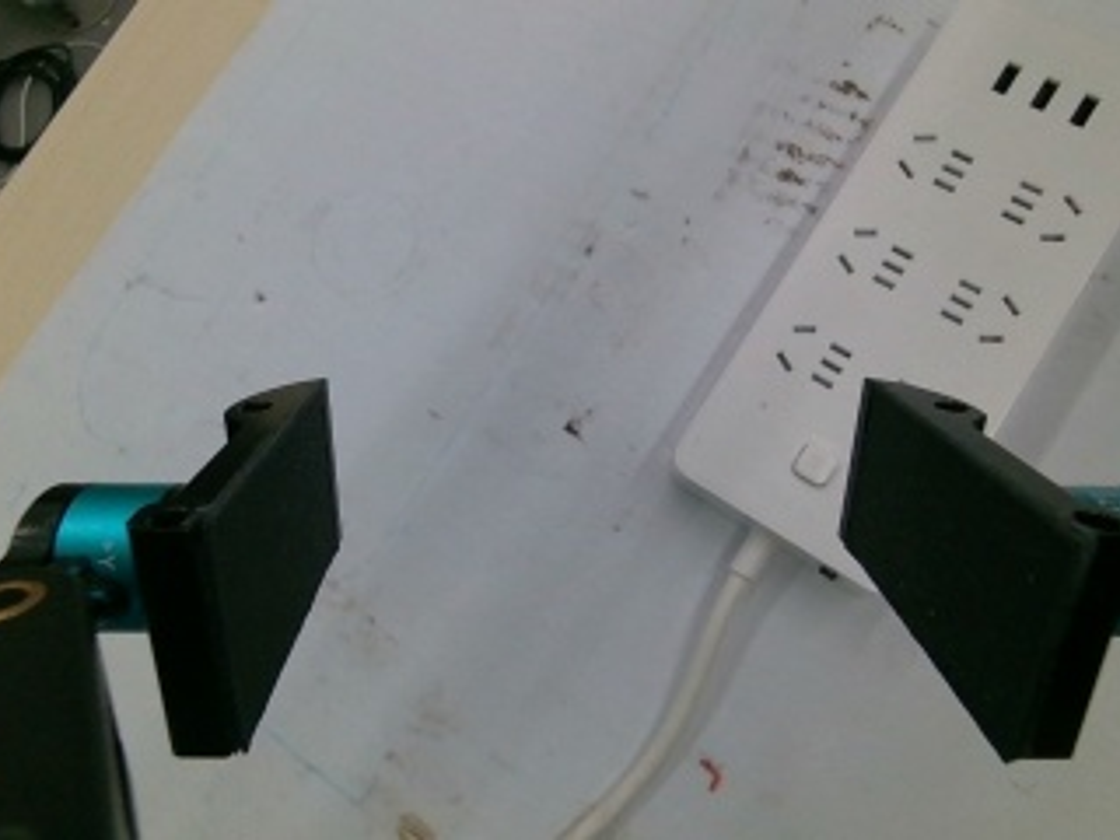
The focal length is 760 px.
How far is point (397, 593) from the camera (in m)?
0.305
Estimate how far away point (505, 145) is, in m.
0.334
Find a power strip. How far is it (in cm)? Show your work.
Location: (953, 246)
Opposite edges: (832, 207), (1047, 344)
Apparent size = sqrt((1047 - 832)^2 + (344 - 207)^2) = 255 px
Real size: about 8.5 cm
Depth = focal length * real size / apparent size = 760 * 8.5 / 255 = 25.3 cm
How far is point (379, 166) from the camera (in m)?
0.343
